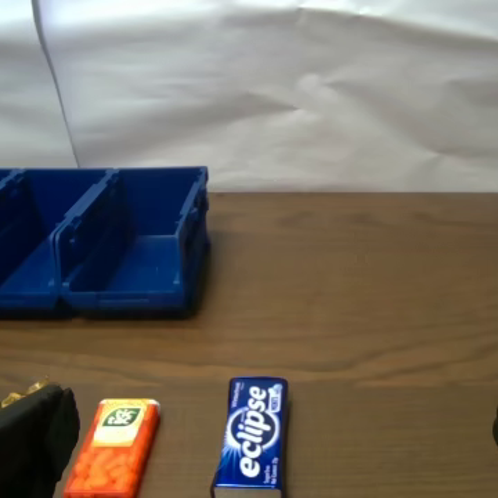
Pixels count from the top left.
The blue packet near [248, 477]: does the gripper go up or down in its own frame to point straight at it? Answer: Down
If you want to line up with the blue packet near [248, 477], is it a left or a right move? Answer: Left
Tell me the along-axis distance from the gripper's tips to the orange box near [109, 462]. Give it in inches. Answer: 4 inches
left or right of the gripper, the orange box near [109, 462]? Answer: Left
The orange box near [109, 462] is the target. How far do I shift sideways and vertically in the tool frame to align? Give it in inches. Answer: 4 inches left; 6 inches down
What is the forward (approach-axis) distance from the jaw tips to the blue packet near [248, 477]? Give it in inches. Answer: 3 inches
